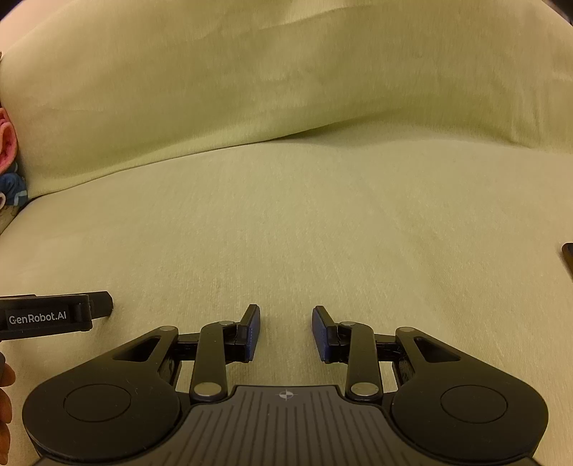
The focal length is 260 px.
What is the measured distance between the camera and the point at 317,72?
1.150 ft

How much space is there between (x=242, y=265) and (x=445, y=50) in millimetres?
452

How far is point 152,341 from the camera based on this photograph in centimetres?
8.3

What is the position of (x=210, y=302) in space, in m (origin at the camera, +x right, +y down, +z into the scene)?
(-0.049, 0.035, 0.181)

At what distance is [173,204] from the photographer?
285 millimetres

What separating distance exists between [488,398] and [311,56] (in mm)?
439

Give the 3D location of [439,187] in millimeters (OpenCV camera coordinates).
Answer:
(183, -74, 274)

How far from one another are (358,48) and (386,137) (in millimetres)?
155

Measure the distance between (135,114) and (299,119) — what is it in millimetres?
284

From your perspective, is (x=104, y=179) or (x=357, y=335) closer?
(x=357, y=335)

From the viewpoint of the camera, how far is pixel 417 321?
6.23 inches

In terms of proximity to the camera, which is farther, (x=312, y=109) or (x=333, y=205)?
(x=312, y=109)

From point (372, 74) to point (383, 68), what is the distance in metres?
0.021

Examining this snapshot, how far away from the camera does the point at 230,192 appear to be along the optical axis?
0.959 feet

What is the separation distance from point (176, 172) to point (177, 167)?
0.020 metres

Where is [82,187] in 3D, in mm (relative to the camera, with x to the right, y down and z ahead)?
(-359, -114, 384)

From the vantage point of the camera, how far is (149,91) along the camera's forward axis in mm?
360

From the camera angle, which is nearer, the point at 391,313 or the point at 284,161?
the point at 391,313

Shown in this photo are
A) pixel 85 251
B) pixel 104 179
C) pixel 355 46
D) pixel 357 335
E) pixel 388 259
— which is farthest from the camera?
pixel 104 179

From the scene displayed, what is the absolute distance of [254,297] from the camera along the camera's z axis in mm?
183

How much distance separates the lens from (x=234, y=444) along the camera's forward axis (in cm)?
4.2

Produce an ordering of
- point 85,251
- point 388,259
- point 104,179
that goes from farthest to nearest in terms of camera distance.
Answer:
point 104,179, point 85,251, point 388,259

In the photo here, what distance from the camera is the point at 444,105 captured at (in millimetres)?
360
